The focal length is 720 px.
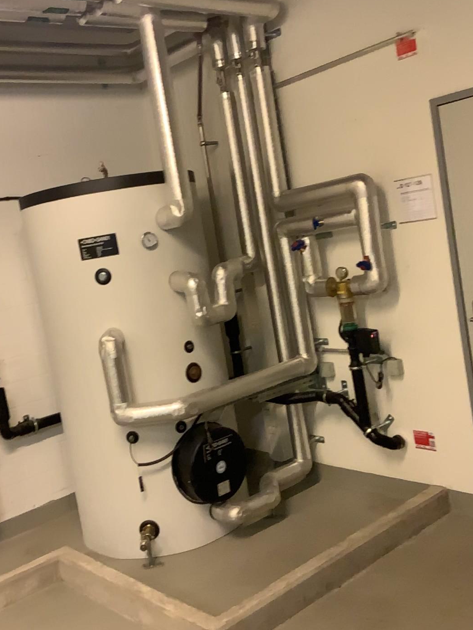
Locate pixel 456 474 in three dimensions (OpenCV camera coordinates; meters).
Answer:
(1.11, 0.81, 3.75)

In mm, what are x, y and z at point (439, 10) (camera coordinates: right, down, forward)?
(905, -1364, 3234)

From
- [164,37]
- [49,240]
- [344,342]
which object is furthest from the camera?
[164,37]

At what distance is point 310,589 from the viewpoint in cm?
312

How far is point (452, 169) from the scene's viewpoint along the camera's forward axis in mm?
3341

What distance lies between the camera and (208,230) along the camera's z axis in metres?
4.55

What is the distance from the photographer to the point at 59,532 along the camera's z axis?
14.0ft

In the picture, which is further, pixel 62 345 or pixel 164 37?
pixel 164 37

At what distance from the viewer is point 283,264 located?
4.19 m

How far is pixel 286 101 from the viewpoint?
402 cm

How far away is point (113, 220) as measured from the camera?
11.8 ft

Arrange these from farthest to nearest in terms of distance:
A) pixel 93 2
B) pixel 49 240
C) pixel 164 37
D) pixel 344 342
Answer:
pixel 164 37 > pixel 344 342 > pixel 49 240 > pixel 93 2

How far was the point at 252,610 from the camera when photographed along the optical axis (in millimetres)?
2877

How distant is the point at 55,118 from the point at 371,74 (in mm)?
2103

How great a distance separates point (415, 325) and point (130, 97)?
255cm

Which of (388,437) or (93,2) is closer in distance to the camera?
(93,2)

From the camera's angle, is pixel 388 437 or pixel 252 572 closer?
pixel 252 572

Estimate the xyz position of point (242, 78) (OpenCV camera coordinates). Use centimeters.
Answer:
(3, -134, 406)

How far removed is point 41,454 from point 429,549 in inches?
94.1

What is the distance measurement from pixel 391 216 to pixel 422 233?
193 mm

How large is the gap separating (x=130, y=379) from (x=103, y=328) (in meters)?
0.30

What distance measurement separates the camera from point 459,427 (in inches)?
143

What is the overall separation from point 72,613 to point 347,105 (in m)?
2.80
